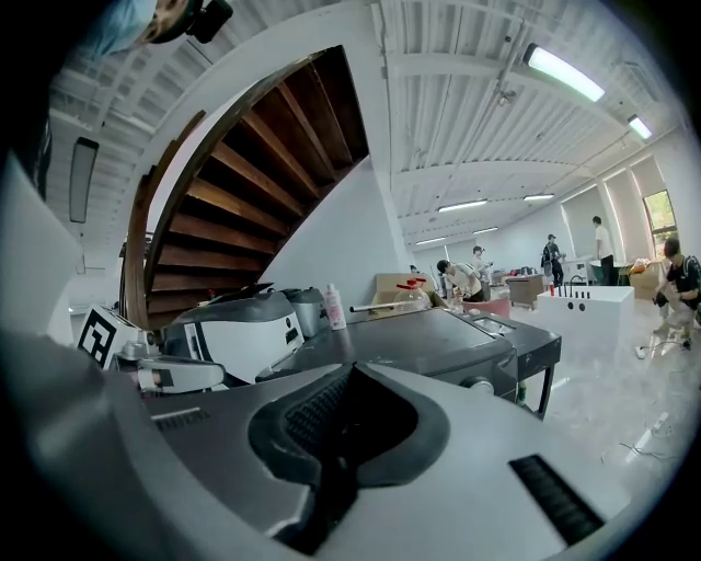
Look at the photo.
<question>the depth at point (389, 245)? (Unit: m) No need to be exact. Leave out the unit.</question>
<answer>1.8</answer>
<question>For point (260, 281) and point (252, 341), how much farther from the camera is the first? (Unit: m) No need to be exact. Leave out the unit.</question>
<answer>1.3</answer>
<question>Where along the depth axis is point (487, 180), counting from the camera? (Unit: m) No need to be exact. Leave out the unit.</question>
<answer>2.5</answer>
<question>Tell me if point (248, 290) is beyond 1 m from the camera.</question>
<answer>no</answer>
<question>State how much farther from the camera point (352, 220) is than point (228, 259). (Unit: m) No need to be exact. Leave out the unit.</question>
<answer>0.4</answer>
